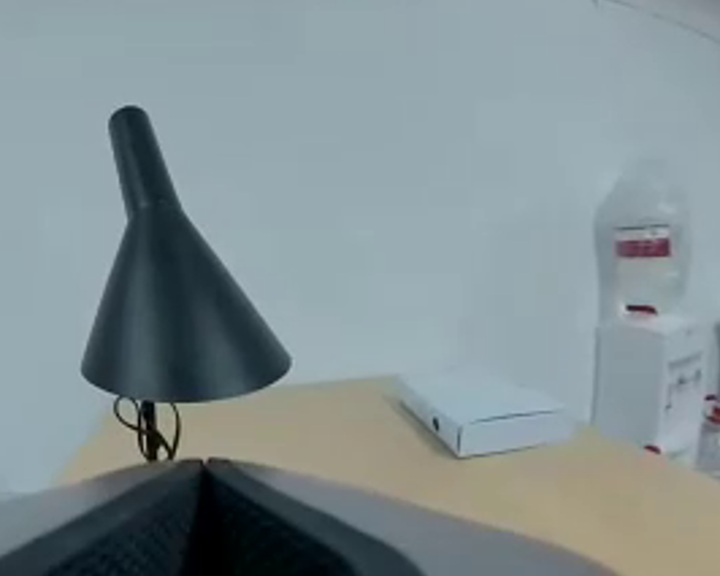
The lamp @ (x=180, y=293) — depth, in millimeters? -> 237 mm.
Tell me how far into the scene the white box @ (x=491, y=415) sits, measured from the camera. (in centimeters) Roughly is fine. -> 75 cm.
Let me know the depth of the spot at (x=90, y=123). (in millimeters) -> 945 mm.
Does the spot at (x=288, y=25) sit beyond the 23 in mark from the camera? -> Yes.
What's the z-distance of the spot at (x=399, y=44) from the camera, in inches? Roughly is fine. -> 50 in.
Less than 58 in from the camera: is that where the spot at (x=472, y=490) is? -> Yes.
